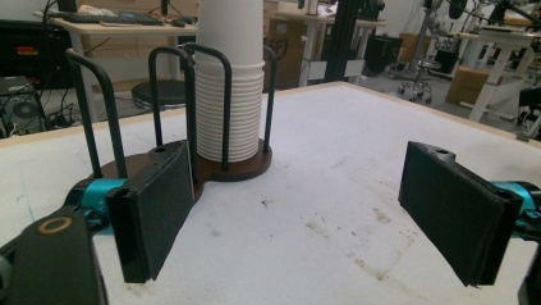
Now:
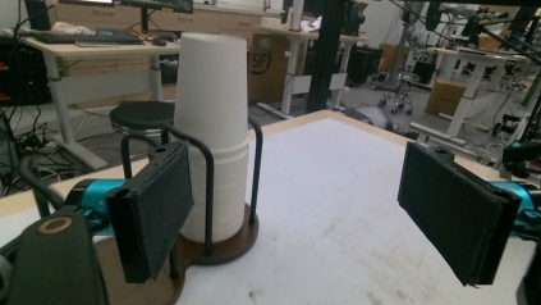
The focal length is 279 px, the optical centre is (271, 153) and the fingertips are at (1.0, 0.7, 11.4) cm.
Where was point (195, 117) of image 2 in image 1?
[215, 32]
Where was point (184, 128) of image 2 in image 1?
[205, 42]
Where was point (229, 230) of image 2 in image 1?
[244, 152]
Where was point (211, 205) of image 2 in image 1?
[228, 124]
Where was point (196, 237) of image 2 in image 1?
[214, 156]
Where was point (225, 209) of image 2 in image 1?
[241, 129]
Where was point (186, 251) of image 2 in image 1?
[204, 167]
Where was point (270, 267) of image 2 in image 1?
[282, 185]
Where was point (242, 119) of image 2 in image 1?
[258, 40]
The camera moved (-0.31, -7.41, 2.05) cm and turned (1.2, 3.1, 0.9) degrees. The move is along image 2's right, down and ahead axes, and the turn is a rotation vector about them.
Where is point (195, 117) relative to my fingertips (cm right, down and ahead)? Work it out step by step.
Match in image 1: (215, 32)
Lens distortion: small
Corrected for the turn = (215, 32) rotated by (-1.2, -3.1, -0.9) degrees = (198, 38)
Disparity in y = 38 − 117 = -79 px
Pixels from centre = 38 − 153 = -115 px
Depth = (focal length × move down − pixels from centre × move ahead) ÷ disparity = (279 × (-7.41) − (-115) × 2.05) ÷ (-79) = (-2067.39 − (-235.75)) ÷ (-79) = -1831.64 ÷ (-79) = 23.2 cm
Right of the camera = (x − centre x) × depth ÷ focal length = (195 − 271) × 23.2 ÷ 279 = -6.3 cm
Down from the camera = (y − centre y) × depth ÷ focal length = (117 − 153) × 23.2 ÷ 279 = -3.0 cm
From the fingertips = (right, down, depth) − fingertips = (-6.3, -3.0, 23.2) − (1.0, 0.7, 11.4) = (-7.3, -3.7, 11.8) cm
Would closing now pinch that exact spot? no
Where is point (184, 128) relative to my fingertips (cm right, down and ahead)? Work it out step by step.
Match in image 1: (205, 42)
Lens distortion: small
Corrected for the turn = (205, 42) rotated by (-1.2, -3.1, -0.9) degrees = (188, 48)
Disparity in y = 48 − 128 = -80 px
Pixels from centre = 48 − 153 = -105 px
Depth = (focal length × move down − pixels from centre × move ahead) ÷ disparity = (279 × (-7.41) − (-105) × 2.05) ÷ (-80) = (-2067.39 − (-215.25)) ÷ (-80) = -1852.14 ÷ (-80) = 23.2 cm
Right of the camera = (x − centre x) × depth ÷ focal length = (184 − 271) × 23.2 ÷ 279 = -7.2 cm
Down from the camera = (y − centre y) × depth ÷ focal length = (128 − 153) × 23.2 ÷ 279 = -2.1 cm
From the fingertips = (right, down, depth) − fingertips = (-7.2, -2.1, 23.2) − (1.0, 0.7, 11.4) = (-8.2, -2.8, 11.8) cm
Would closing now pinch that exact spot? no
